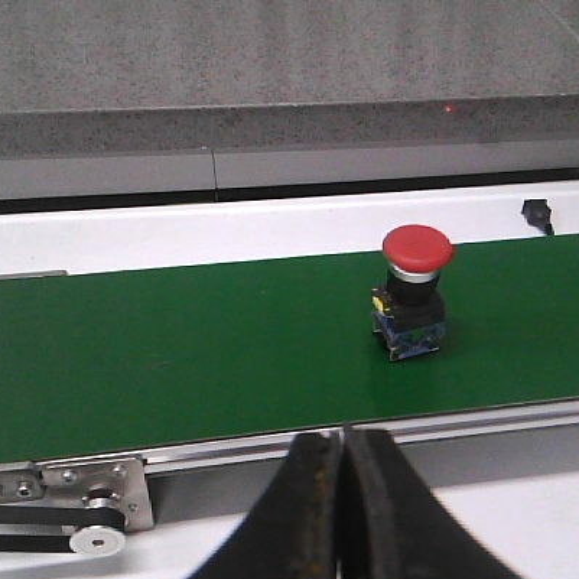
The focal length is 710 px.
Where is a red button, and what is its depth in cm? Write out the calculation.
Location: (418, 249)
Edges: (383, 248), (454, 248)
Size in the image = 454 - 383 = 71 px
Physical size ≈ 3.7 cm
Distance from the camera = focal length × physical size / size in the image = 710 × 3.7 / 71 = 37.0 cm
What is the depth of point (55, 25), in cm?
70.1
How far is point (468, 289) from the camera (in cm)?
46.7
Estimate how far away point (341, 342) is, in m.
0.428
